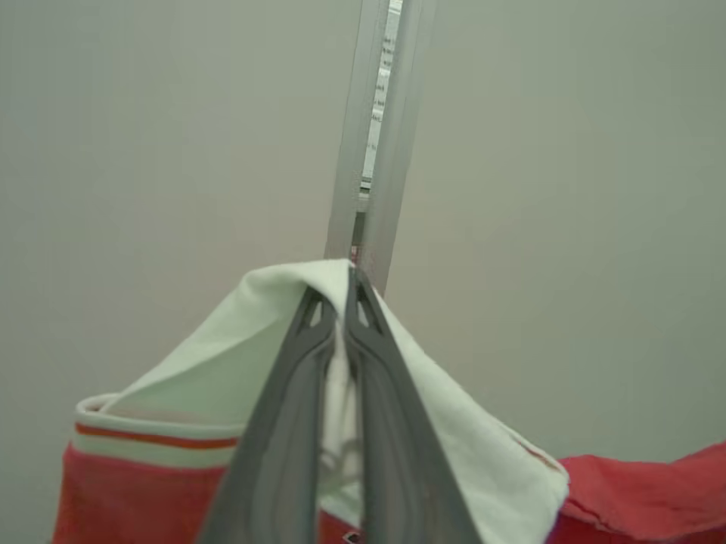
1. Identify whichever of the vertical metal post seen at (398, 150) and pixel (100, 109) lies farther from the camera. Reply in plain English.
Looks like the vertical metal post seen at (398, 150).
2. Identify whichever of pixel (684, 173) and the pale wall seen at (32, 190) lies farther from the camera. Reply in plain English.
Looks like pixel (684, 173).
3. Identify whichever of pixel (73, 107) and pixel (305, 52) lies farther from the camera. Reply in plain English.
Looks like pixel (305, 52).
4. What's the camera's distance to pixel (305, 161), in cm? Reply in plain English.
Looks like 37.8 cm.
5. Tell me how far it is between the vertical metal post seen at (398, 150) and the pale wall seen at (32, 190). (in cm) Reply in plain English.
Roughly 36.0 cm.
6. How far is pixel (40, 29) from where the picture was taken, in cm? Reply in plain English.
Looks like 26.7 cm.
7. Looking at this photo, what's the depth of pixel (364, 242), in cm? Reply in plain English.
Close to 42.5 cm.
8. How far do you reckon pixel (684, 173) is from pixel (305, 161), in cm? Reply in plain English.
Around 60.6 cm, point to point.
